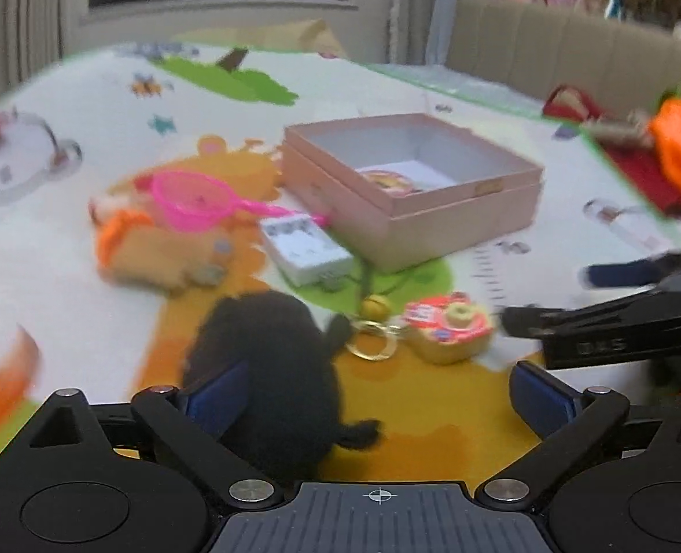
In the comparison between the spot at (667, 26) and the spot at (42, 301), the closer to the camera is the spot at (42, 301).
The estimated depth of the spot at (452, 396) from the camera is 23.2 cm.
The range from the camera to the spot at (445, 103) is 78.8 cm.
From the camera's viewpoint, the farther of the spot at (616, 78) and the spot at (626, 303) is the spot at (616, 78).
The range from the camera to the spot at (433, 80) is 120.4 cm.
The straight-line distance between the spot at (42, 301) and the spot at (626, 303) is 38.6 cm.
